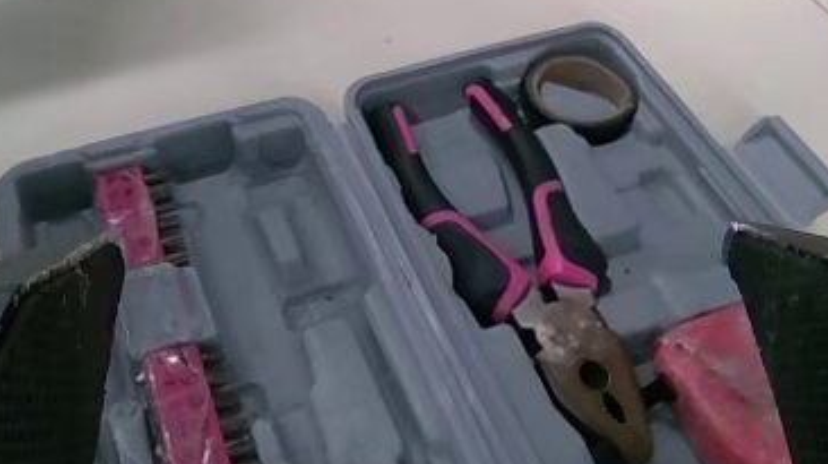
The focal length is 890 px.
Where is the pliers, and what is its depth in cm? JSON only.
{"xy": [584, 361], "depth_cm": 26.6}
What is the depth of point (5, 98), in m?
0.366
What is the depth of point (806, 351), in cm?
8.6
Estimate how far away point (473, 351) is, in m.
0.272
